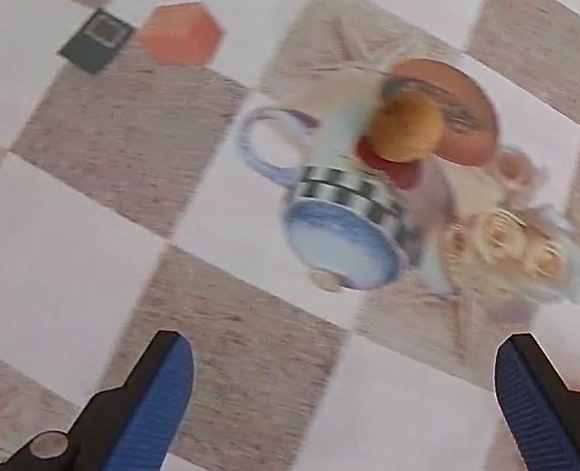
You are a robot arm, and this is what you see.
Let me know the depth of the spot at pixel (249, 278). 17.1 centimeters
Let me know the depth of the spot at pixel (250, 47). 18.6 centimeters
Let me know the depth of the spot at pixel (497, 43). 20.6 centimeters
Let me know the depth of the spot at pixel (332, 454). 16.4 centimeters
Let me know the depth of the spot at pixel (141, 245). 16.6 centimeters
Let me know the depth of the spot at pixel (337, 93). 18.9 centimeters
